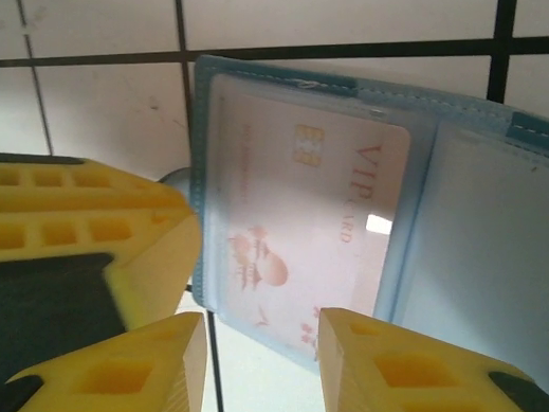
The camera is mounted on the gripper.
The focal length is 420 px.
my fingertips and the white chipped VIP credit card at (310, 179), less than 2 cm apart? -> no
